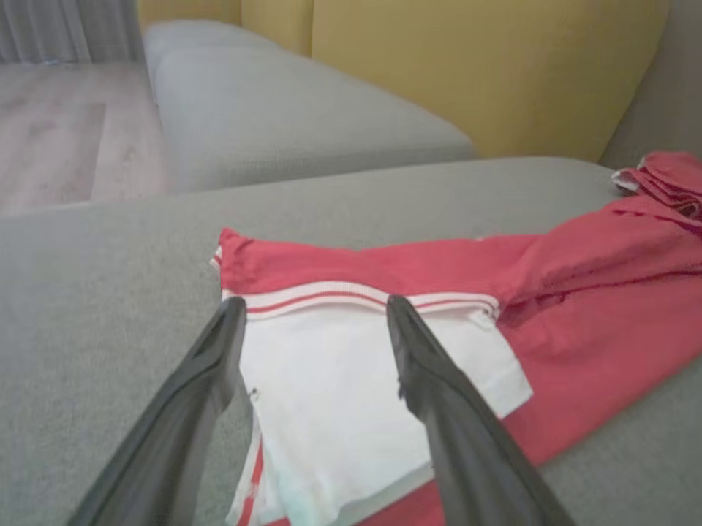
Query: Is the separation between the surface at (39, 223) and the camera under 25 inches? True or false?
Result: true
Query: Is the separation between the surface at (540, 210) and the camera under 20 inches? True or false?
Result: true
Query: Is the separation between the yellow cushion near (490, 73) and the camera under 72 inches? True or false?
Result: true
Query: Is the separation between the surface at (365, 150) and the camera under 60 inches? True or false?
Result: true
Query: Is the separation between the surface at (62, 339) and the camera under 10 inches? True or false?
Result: true
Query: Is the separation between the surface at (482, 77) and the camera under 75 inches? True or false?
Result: true
